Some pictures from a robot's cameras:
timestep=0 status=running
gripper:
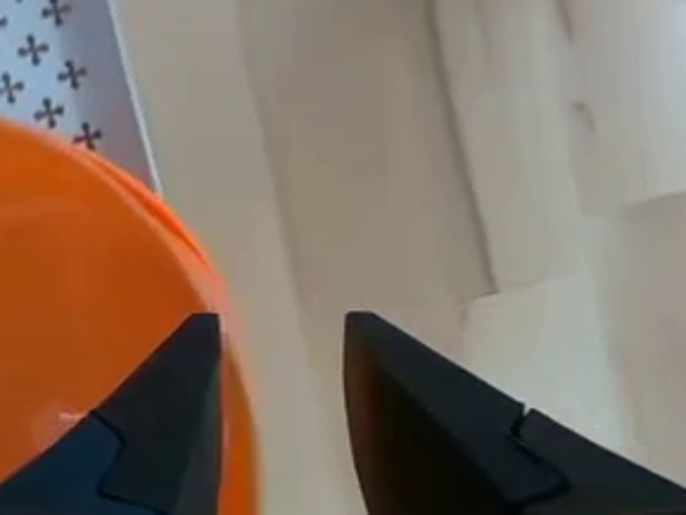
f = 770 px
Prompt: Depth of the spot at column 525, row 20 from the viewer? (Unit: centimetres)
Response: I'd say 22 cm.

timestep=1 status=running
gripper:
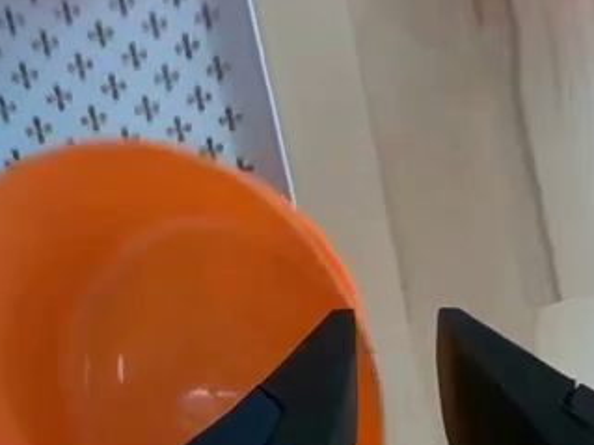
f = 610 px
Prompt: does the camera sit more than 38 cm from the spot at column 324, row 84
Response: nope

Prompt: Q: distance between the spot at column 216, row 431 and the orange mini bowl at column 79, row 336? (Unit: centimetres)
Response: Roughly 14 cm.

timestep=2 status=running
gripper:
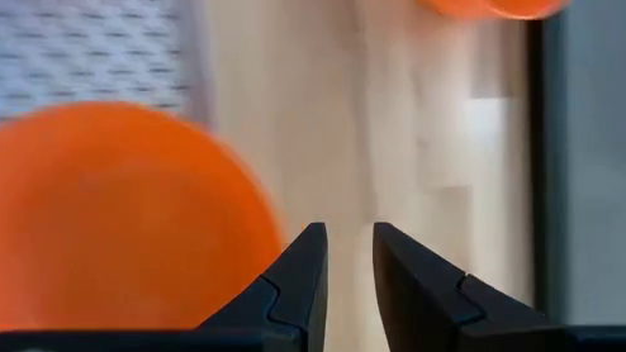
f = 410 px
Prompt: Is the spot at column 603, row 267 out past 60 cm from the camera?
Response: nope

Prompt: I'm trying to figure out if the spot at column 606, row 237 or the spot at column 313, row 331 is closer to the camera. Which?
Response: The spot at column 313, row 331 is the nearer one.

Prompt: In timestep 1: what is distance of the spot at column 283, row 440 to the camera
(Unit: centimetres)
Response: The spot at column 283, row 440 sits about 6 cm away.

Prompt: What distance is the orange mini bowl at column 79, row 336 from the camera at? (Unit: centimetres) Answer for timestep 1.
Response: 19 cm, roughly.

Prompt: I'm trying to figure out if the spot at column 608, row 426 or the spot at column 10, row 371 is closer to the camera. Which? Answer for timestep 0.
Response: Looks like the spot at column 10, row 371.

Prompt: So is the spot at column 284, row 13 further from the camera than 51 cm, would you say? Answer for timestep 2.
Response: nope

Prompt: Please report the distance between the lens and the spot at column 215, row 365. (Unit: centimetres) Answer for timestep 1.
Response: Roughly 19 cm from the viewpoint.

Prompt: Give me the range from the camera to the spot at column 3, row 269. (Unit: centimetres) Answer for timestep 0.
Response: That's 17 cm.

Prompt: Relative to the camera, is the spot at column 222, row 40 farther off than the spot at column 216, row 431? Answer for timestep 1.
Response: yep

